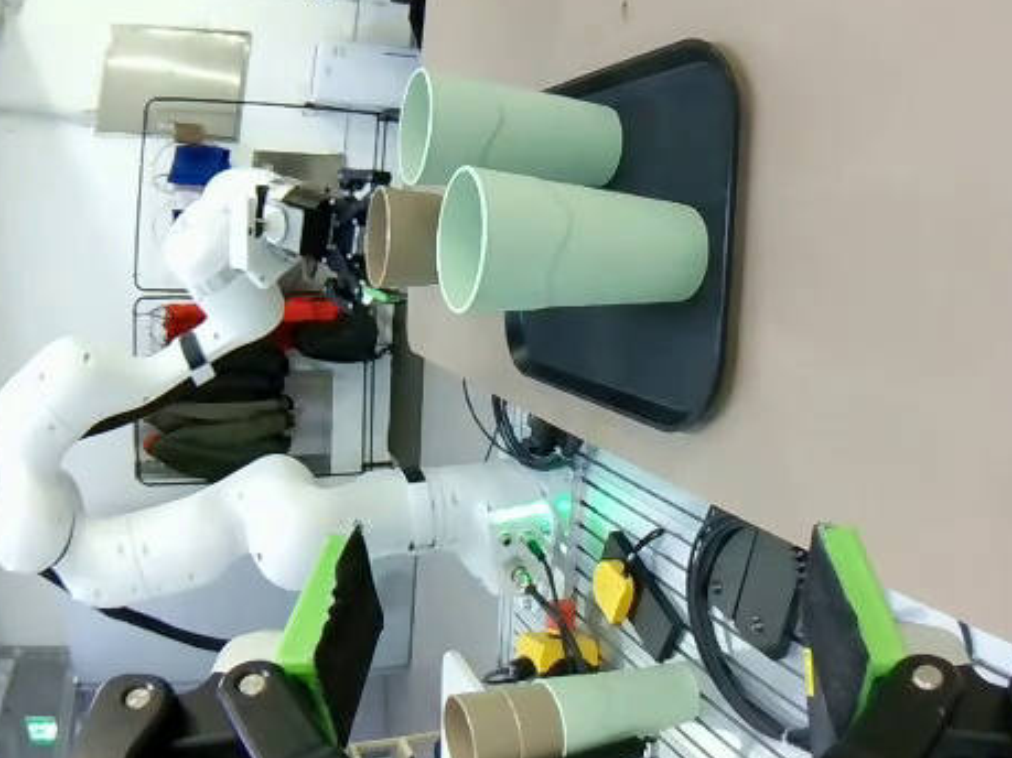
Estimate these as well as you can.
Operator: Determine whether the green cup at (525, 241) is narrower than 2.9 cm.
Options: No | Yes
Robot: No
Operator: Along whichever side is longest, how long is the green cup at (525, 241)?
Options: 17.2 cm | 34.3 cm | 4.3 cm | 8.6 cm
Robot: 17.2 cm
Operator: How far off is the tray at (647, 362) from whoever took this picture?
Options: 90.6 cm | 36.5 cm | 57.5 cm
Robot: 57.5 cm
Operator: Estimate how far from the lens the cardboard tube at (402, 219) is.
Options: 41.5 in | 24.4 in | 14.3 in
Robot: 24.4 in
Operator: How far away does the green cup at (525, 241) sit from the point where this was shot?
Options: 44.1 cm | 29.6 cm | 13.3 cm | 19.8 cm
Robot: 44.1 cm
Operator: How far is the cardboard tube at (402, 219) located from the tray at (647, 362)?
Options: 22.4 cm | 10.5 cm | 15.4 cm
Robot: 22.4 cm
